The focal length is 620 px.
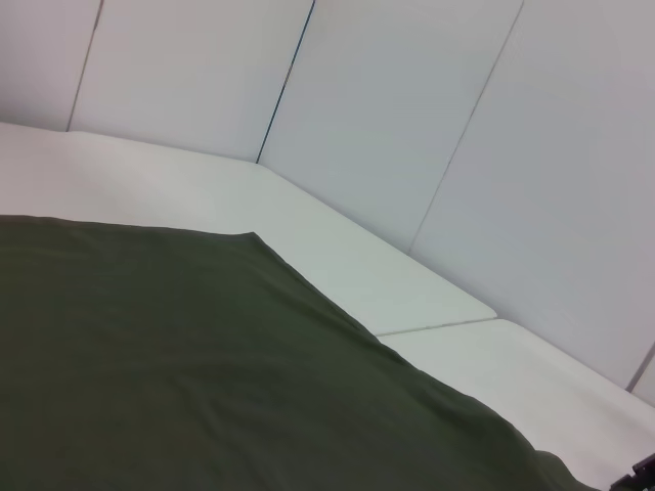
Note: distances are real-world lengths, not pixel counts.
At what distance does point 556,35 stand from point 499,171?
0.651ft

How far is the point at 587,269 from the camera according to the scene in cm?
85.3

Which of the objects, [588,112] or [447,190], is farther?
[447,190]

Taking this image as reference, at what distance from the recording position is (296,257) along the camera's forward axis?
31.01 inches

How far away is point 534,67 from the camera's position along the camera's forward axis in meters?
0.889

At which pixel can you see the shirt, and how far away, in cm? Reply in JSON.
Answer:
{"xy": [155, 358], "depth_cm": 45.3}

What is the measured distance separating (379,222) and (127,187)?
1.444 ft

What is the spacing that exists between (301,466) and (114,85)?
0.722 metres

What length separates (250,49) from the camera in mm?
1073

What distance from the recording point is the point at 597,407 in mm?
722

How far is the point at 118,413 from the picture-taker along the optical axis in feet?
1.263

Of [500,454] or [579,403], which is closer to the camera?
[500,454]

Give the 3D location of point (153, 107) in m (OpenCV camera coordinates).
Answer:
(-0.268, -0.227, 1.003)

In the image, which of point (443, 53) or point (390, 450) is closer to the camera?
point (390, 450)

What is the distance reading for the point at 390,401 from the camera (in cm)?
53.1

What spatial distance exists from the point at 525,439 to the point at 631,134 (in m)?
0.475

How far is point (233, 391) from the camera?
45.3 cm

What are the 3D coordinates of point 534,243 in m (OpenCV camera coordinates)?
(0.307, -0.008, 0.897)
